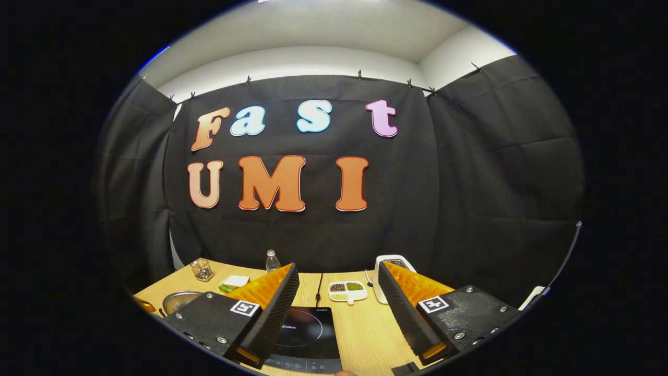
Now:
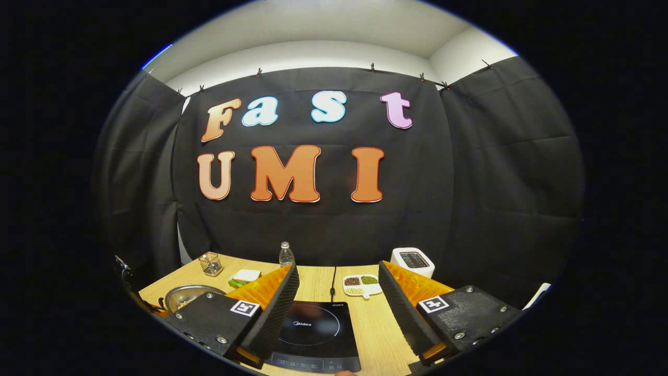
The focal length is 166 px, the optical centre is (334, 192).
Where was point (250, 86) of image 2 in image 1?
[239, 94]
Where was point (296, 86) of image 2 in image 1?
[284, 95]
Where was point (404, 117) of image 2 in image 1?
[389, 125]
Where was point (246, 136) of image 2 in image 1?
[233, 146]
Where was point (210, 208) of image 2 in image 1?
[200, 216]
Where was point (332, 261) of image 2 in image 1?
[317, 268]
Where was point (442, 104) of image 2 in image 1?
[428, 111]
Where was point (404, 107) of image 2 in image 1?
[389, 115]
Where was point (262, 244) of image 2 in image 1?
[250, 251]
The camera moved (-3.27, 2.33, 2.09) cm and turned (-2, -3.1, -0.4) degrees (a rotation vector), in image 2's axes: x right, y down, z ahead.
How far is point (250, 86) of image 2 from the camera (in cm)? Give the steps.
In image 1: (239, 94)
Lens distortion: too large to triangulate
Estimated depth ≈ 78.3 cm
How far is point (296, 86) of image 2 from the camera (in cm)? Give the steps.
In image 1: (284, 95)
Lens distortion: too large to triangulate
Estimated depth ≈ 79.6 cm
